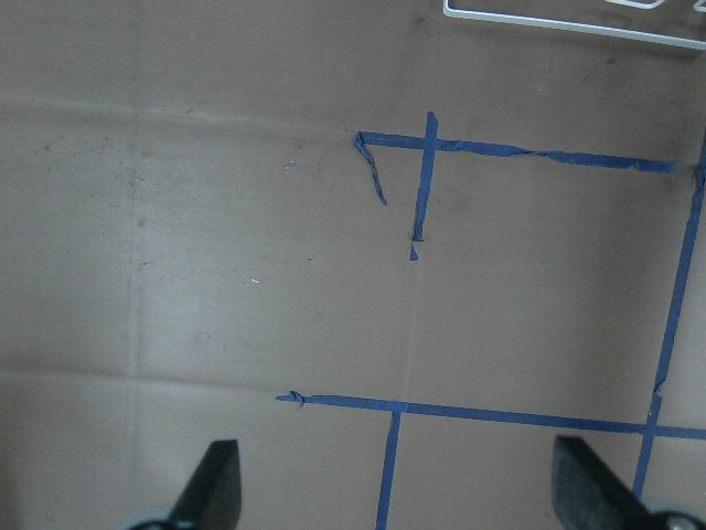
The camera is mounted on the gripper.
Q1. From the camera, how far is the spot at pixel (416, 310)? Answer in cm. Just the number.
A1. 46.6

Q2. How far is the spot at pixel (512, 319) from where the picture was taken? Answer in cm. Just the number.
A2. 46.7

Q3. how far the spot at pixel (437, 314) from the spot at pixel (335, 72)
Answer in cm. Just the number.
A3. 22.9

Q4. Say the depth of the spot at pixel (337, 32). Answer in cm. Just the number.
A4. 42.8

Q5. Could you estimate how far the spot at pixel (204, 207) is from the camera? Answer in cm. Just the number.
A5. 45.2

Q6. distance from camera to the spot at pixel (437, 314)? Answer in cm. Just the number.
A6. 46.7

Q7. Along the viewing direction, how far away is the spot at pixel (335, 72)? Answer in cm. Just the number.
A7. 43.3

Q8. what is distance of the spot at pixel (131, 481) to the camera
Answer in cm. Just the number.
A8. 49.6

